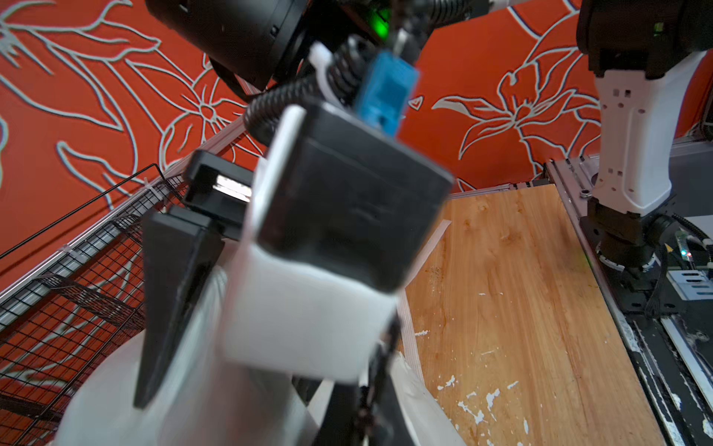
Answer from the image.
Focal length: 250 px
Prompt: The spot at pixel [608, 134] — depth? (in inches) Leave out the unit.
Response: 11.9

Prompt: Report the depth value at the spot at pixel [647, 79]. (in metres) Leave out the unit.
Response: 0.241

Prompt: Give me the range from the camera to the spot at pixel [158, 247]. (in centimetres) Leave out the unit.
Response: 9.7

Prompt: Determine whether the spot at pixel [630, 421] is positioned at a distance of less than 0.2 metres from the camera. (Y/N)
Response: N

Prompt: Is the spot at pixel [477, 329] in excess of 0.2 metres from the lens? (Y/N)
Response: Y

